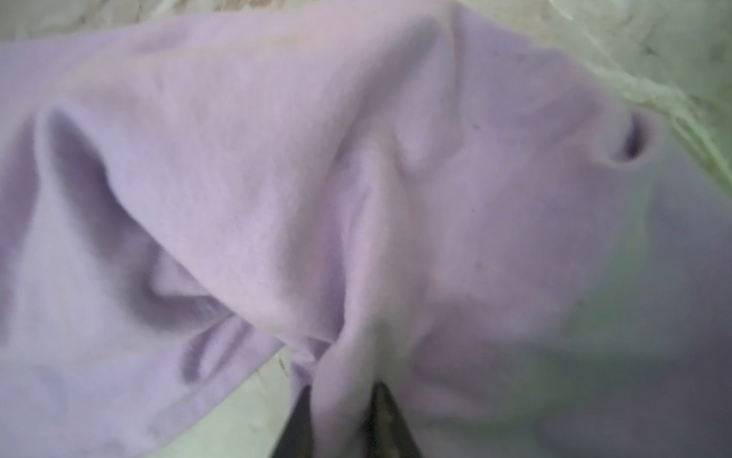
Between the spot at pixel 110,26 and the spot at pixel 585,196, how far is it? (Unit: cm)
roughly 27.1 cm
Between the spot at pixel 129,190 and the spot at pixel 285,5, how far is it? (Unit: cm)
roughly 14.9 cm
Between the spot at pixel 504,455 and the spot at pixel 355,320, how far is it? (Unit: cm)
roughly 6.1 cm
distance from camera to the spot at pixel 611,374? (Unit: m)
roughly 0.096 m
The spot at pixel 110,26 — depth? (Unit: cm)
roughly 17.4 cm
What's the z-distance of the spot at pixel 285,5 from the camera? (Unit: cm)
roughly 16.7 cm
